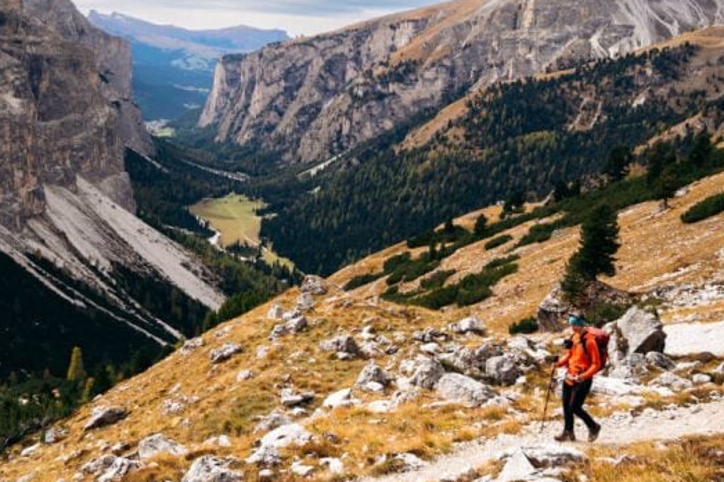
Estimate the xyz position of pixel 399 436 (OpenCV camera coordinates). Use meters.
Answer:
(0.93, 6.15, 21.83)

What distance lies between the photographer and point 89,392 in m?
69.1

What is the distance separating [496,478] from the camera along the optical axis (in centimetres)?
1658

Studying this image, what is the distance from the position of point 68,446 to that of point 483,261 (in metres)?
52.3

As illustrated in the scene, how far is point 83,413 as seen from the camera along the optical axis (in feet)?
150

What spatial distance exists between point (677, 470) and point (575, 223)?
64.3 metres

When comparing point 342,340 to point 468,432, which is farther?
point 342,340

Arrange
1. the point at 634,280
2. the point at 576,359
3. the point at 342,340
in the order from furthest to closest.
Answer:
the point at 634,280 → the point at 342,340 → the point at 576,359

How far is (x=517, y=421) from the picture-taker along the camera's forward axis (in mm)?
22173

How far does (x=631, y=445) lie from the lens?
17758 mm

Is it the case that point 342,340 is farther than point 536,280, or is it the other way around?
point 536,280

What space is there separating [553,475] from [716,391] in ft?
29.9

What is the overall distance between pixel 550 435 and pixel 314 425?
8044 millimetres

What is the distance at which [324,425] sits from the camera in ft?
78.5

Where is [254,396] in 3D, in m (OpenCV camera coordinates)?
(-5.11, 6.97, 29.37)

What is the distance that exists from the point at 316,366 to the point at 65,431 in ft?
58.4

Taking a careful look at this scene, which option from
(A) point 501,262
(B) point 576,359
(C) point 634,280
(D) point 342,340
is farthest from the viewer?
(A) point 501,262

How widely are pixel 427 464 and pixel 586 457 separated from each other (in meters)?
4.52

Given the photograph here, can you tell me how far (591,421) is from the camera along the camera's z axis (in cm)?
1902

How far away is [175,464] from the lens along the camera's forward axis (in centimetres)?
2179

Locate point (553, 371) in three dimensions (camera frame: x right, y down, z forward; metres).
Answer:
(7.13, 4.97, 27.81)

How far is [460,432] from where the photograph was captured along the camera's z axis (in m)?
21.4

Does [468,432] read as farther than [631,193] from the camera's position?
No
